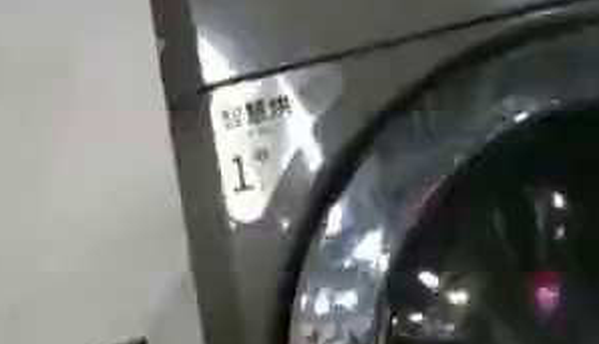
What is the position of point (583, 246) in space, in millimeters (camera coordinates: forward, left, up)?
(562, -231, -61)

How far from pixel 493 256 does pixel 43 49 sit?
1.19 m

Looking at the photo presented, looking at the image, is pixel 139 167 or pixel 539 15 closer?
pixel 539 15

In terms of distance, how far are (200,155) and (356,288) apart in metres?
0.17

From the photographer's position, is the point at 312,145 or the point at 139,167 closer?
the point at 312,145

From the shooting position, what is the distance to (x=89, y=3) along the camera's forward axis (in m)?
1.45

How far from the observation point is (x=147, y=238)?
4.284ft

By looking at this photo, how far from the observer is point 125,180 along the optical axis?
4.395 ft

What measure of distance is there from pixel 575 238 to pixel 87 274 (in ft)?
3.26

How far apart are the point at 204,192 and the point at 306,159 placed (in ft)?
0.30

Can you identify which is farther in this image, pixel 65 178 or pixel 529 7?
pixel 65 178

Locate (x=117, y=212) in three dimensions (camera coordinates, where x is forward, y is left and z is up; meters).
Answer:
(1.324, 0.372, -0.082)

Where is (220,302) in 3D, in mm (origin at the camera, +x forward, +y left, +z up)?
(543, 66, -108)

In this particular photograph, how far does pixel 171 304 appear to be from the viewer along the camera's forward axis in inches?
49.95

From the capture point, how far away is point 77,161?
135.8cm

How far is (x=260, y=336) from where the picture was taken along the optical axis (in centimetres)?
52.7

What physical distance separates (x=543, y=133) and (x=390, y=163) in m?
0.12

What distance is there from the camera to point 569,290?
0.56 metres

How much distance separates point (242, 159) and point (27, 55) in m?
1.07

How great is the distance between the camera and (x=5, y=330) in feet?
4.20

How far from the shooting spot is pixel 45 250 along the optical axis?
131.6cm
